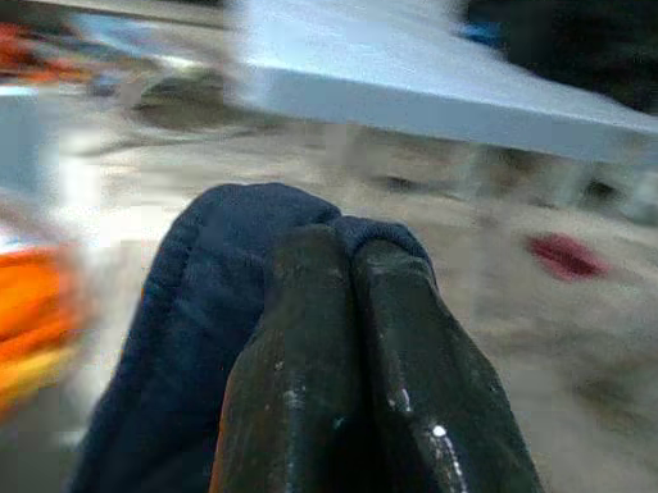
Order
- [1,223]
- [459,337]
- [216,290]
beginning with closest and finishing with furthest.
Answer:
[459,337], [216,290], [1,223]

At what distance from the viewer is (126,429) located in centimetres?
11.3

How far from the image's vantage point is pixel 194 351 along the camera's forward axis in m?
0.11

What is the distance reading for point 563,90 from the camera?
22.67 inches

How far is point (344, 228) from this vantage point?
93 mm

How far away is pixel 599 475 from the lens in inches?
39.38

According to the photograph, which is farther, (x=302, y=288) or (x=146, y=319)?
(x=146, y=319)

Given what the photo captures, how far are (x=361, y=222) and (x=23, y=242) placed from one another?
41.6cm

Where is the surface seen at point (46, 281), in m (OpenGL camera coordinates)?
(-0.199, -0.025, -0.363)

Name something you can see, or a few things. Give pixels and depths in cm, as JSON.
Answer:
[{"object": "navy cloth", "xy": [196, 302], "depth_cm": 10.8}]

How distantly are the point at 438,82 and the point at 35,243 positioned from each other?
0.39 meters

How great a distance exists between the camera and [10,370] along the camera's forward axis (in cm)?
30.2

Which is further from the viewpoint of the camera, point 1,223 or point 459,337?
point 1,223

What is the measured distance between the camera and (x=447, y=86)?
0.49 m

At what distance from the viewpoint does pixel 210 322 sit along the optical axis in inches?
4.23

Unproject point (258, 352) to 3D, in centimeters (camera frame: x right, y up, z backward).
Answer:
(-0.9, -1.3, -6.4)

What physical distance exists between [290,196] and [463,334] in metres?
0.06

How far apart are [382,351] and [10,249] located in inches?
17.15
